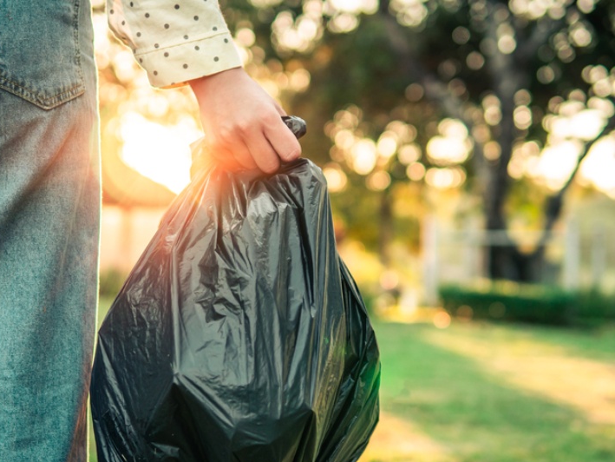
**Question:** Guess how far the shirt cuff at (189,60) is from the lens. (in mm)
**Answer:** 1024

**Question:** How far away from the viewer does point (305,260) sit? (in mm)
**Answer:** 1095

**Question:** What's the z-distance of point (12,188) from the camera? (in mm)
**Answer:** 980

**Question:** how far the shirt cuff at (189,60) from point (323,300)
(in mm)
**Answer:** 287

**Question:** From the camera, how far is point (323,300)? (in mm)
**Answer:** 1072

